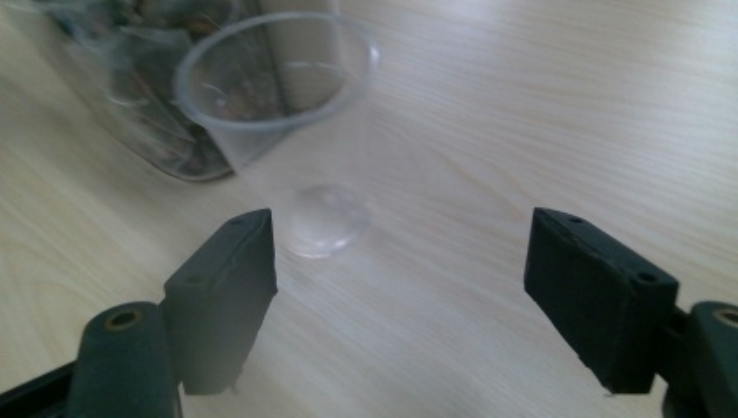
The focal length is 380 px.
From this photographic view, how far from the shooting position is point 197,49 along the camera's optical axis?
0.549ft

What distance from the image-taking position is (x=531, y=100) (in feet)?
0.83

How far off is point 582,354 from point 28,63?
1.477 feet

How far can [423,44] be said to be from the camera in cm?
30.4

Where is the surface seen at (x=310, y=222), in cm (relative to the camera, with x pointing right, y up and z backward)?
(-3.1, -0.7, -20.6)

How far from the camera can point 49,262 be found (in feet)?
0.66

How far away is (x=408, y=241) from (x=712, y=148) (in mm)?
189

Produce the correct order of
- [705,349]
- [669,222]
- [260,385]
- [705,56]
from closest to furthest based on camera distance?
[705,349]
[260,385]
[669,222]
[705,56]

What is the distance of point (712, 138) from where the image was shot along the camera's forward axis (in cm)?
22.3

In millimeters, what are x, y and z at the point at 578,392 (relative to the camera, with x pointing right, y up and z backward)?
(83, -73, -148)

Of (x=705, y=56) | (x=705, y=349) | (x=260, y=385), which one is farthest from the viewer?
(x=705, y=56)

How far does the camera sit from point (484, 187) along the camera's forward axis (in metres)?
0.21

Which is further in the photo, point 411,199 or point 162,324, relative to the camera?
point 411,199

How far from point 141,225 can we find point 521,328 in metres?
0.20

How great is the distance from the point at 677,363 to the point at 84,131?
33.4 cm

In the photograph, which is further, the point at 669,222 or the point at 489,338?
the point at 669,222

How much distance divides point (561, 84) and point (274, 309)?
0.24 meters

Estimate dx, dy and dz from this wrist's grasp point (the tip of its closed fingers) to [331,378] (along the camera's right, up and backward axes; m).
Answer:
(-0.024, -0.064, -0.045)

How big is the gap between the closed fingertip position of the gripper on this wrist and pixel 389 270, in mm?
77

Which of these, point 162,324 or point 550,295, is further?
point 550,295

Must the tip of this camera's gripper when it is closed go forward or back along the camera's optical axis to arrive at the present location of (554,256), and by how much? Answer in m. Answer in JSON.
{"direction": "back", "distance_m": 0.024}

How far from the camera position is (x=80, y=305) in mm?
184

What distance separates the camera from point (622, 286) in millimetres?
68

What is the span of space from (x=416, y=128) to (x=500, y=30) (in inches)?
5.41

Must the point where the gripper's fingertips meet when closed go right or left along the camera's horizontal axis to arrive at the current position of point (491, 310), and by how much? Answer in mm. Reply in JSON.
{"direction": "right", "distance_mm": 47}

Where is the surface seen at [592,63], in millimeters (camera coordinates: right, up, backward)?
(164, 106, -275)

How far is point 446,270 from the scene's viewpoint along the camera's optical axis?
18.4 cm
